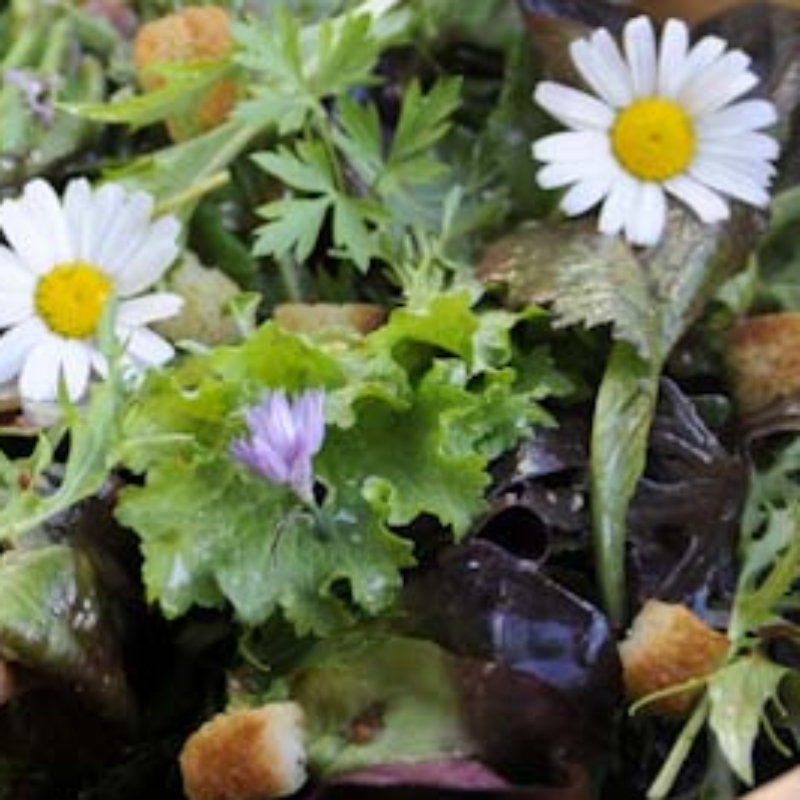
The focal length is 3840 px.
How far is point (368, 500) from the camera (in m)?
0.61
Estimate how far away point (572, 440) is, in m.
0.64
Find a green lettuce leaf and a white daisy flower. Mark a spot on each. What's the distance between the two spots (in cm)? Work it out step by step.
Green lettuce leaf: pixel (359, 467), depth: about 62.5 cm
White daisy flower: pixel (657, 130), depth: about 68.1 cm
Difference in the image plane: about 7.5 cm
Depth difference = 68.1 - 62.5 = 5.6 cm
Total distance = sqrt(difference in the image plane^2 + depth difference^2) = sqrt(7.5^2 + 5.6^2) = 9.4 cm
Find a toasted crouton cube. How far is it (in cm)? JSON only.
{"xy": [669, 657], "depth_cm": 61.0}
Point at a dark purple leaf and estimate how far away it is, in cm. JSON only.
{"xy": [687, 512], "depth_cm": 63.5}
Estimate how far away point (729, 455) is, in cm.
64.8
